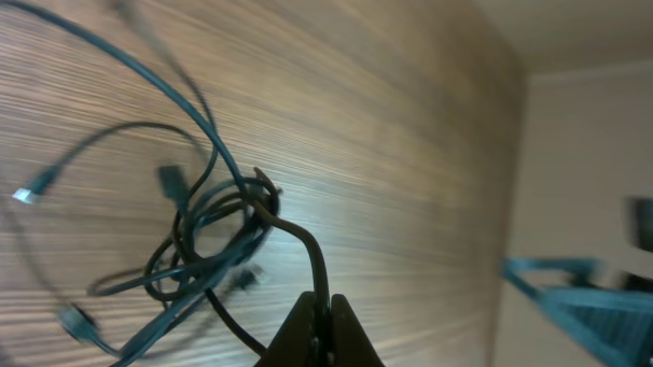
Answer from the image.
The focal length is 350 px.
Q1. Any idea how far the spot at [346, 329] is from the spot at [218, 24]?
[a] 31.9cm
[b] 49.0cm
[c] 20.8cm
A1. [a]

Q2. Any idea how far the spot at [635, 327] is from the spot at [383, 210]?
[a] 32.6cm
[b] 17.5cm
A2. [a]

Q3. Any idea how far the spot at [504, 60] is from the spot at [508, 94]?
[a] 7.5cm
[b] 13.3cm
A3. [a]

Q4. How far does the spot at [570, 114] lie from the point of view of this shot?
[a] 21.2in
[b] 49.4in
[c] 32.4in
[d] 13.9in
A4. [c]

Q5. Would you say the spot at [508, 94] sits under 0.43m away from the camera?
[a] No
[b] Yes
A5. [a]

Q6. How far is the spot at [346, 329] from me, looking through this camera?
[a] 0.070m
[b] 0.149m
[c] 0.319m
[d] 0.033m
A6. [a]

